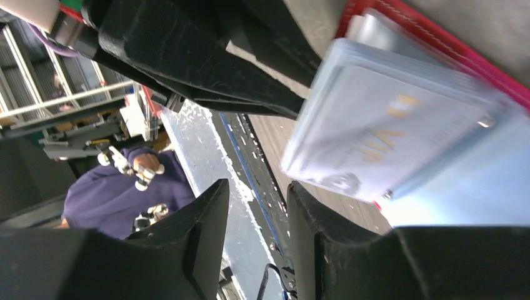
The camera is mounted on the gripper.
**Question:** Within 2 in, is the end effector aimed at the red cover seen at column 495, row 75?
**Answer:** nope

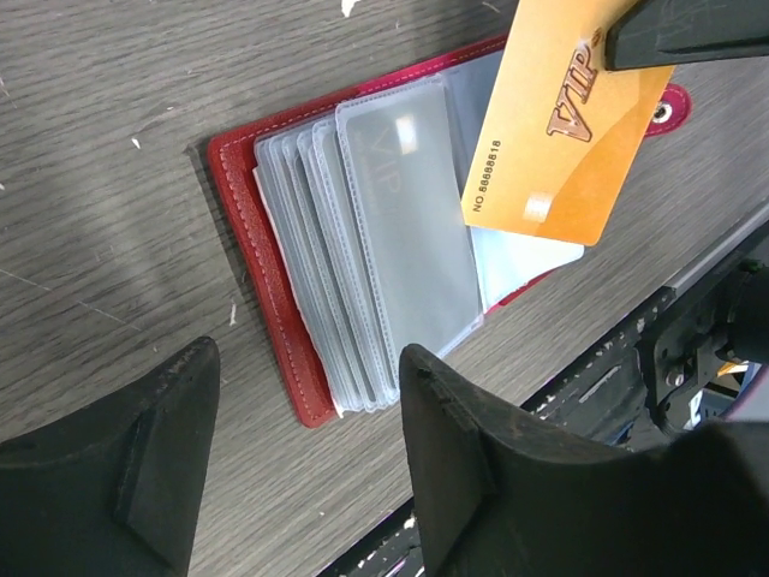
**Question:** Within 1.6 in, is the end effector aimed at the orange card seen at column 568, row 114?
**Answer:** nope

